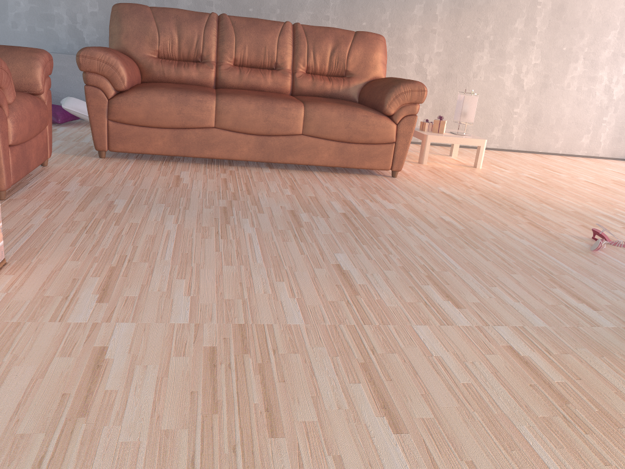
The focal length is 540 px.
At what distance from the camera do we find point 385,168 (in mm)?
3696

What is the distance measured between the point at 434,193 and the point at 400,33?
7.83 ft

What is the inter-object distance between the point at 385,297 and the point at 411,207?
1285 mm

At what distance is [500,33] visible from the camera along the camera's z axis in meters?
5.29

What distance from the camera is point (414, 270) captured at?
208 cm

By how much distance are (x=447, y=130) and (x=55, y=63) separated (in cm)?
339

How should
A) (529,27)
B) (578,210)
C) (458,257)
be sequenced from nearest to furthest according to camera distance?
(458,257) → (578,210) → (529,27)

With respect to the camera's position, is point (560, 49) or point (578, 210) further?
point (560, 49)

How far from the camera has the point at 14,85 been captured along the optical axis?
2.73 meters

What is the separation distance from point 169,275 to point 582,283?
5.21ft

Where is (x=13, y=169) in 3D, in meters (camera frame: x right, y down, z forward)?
(-1.33, -0.29, 2.41)

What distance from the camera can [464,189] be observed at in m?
3.64

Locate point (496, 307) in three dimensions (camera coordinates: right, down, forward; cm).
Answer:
(62, 25, 183)

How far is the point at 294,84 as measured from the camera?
157 inches

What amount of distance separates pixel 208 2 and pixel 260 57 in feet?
3.90

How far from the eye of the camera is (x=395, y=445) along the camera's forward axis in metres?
1.12

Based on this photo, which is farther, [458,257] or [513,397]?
[458,257]

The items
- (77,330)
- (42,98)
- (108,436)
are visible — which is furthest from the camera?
(42,98)

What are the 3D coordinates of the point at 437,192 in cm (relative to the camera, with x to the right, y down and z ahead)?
(80, -27, 344)

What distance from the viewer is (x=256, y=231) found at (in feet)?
7.67

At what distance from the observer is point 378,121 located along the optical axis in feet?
11.7

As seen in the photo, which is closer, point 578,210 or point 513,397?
point 513,397

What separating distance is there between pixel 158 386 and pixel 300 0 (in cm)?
440
